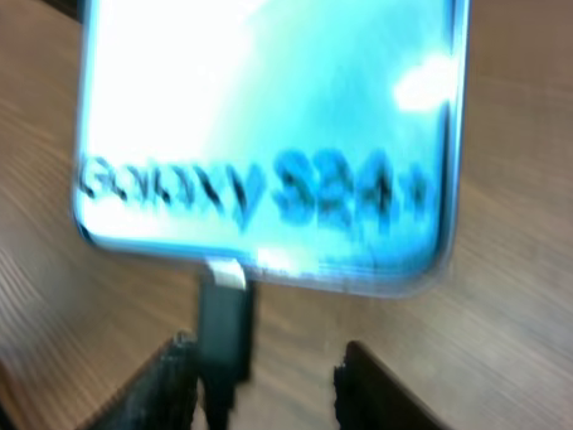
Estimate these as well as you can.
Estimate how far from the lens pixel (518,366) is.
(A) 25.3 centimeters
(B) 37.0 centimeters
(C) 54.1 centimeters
(A) 25.3 centimeters
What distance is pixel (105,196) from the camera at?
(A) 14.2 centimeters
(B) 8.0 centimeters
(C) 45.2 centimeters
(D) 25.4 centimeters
(B) 8.0 centimeters
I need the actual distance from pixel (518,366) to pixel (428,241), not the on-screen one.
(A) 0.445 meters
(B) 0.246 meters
(B) 0.246 meters
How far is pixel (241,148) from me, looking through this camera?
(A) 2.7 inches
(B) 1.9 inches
(A) 2.7 inches
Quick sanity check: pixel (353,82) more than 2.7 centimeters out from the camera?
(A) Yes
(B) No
(A) Yes
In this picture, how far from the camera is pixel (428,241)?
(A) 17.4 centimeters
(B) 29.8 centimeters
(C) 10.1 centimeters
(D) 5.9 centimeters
(D) 5.9 centimeters
